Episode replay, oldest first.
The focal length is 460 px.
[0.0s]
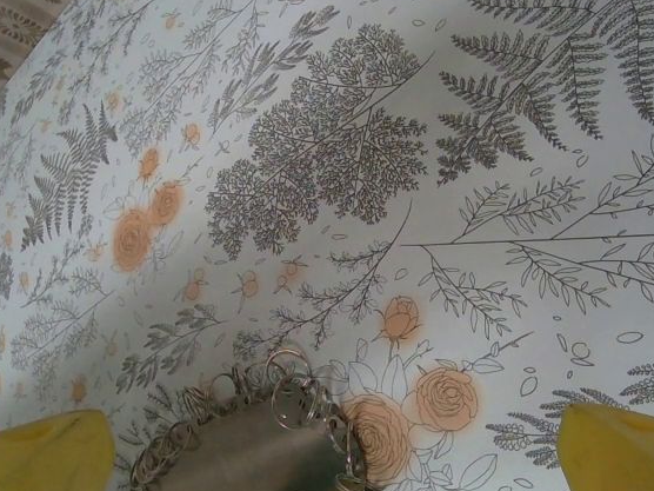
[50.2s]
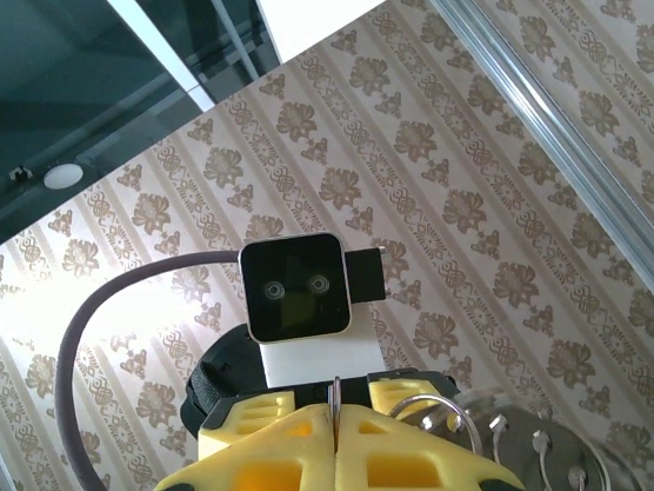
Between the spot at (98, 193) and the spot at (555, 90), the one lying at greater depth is the spot at (98, 193).
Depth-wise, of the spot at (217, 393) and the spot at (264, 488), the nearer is the spot at (264, 488).
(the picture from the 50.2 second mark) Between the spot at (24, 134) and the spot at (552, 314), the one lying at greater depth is the spot at (24, 134).
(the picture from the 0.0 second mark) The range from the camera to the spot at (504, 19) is 20.4cm.
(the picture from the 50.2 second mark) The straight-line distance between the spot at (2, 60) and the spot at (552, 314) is 330.4cm.
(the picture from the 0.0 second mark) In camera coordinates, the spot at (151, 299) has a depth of 30.7cm.
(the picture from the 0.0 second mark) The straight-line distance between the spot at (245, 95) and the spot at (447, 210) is 15.3cm.
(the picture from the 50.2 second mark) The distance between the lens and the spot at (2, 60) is 274.4cm.
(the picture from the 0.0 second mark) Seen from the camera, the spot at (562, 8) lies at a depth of 19.1cm.
